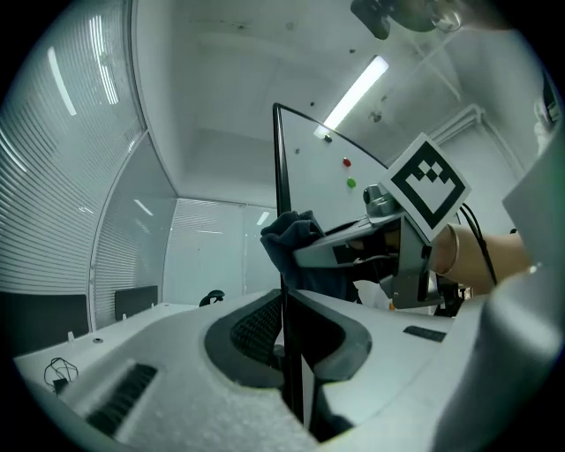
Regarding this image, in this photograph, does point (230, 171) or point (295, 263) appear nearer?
point (295, 263)

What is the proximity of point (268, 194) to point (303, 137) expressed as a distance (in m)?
2.18

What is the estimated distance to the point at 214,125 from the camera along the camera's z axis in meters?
1.97

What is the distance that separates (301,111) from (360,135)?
1280 millimetres

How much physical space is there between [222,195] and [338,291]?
2.30 meters

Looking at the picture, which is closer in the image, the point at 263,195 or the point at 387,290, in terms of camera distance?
the point at 387,290

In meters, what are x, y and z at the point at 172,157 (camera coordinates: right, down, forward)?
(-1.459, -0.927, 1.354)

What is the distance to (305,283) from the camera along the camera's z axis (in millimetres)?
144

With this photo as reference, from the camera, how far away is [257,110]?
1.83m

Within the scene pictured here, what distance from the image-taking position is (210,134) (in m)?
2.14

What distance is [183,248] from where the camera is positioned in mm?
1667

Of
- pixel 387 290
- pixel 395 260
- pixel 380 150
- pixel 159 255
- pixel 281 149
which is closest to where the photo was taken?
pixel 395 260

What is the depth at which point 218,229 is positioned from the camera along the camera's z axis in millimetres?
1958

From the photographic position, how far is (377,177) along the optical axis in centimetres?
44.0

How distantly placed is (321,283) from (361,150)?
575 millimetres

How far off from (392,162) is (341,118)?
4.652 feet

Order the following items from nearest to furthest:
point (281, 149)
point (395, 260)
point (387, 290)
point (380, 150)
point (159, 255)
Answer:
point (395, 260)
point (387, 290)
point (281, 149)
point (159, 255)
point (380, 150)

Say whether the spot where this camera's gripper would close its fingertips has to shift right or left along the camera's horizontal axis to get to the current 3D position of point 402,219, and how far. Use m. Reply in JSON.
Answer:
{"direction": "right", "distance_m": 0.082}

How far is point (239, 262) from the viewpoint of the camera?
1.91 meters

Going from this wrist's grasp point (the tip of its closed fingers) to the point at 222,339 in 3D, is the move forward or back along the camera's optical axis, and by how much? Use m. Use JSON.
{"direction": "back", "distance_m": 0.064}

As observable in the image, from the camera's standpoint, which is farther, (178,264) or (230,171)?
(230,171)

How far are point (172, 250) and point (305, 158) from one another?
2.17m

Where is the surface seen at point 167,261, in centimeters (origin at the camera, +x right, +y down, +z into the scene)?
(-164.1, 49.6, 152.1)

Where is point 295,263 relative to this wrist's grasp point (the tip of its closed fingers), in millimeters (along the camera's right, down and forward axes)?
(8, -10, 45)

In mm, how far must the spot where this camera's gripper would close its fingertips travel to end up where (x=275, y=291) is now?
16

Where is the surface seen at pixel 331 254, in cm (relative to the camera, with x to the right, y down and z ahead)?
(4.9, 2.7, 12.5)

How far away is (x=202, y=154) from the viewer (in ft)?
6.99
